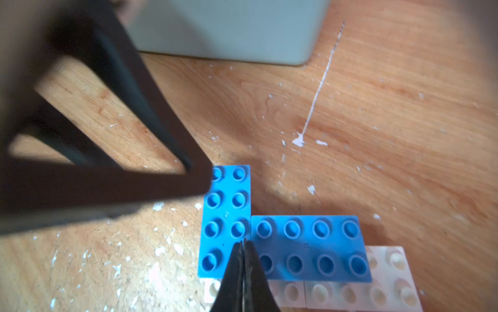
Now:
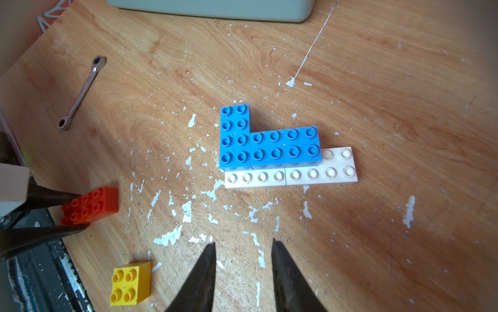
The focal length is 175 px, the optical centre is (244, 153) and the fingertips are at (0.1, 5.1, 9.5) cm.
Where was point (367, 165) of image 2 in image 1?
[433, 269]
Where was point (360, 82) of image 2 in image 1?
[387, 140]
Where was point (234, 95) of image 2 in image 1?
[223, 159]
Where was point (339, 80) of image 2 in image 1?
[361, 138]
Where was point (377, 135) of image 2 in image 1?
[432, 218]
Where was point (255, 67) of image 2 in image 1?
[249, 119]
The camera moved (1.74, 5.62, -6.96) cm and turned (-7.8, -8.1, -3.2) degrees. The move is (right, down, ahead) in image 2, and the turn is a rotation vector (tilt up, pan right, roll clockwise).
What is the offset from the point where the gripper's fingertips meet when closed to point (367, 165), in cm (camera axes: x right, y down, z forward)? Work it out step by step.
In image 1: (433, 269)
Lens distortion: small
With the camera's turn undone = (433, 269) rotated by (7.8, 8.1, 3.2) degrees = (467, 265)
Disparity in x = 467 - 367 = 100 px
Pixels from centre = 467 - 244 = 223 px
Depth = (focal length × move right - pixels from centre × move ahead) / disparity = (175 × 1.74 - 223 × (-6.96)) / 100 = (304.5 - (-1552.08)) / 100 = 1856.58 / 100 = 18.6 cm
Right of the camera = (x - centre x) × depth / focal length = (367 - 244) × 18.6 / 175 = 13.1 cm
Down from the camera = (y - centre y) × depth / focal length = (165 - 153) × 18.6 / 175 = 1.3 cm
Offset = (right, down, depth) - fingertips = (13.1, 1.3, 18.6) - (0.1, 5.1, 9.5) = (13.0, -3.8, 9.1) cm
Is that point where the fingertips would close? no
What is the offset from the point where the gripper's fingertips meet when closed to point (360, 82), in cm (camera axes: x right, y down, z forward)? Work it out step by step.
In image 1: (387, 140)
Lens distortion: small
With the camera's turn undone = (387, 140) rotated by (7.8, 8.1, 3.2) degrees = (439, 122)
Disparity in x = 439 - 360 = 79 px
Pixels from centre = 439 - 244 = 195 px
Depth = (focal length × move right - pixels from centre × move ahead) / disparity = (175 × 1.74 - 195 × (-6.96)) / 79 = (304.5 - (-1357.2)) / 79 = 1661.7 / 79 = 21.0 cm
Right of the camera ≈ 14.0 cm
Down from the camera ≈ -7.9 cm
Offset = (right, down, depth) - fingertips = (14.0, -7.9, 21.0) - (0.1, 5.1, 9.5) = (13.9, -13.0, 11.5) cm
Is that point where the fingertips would close? no
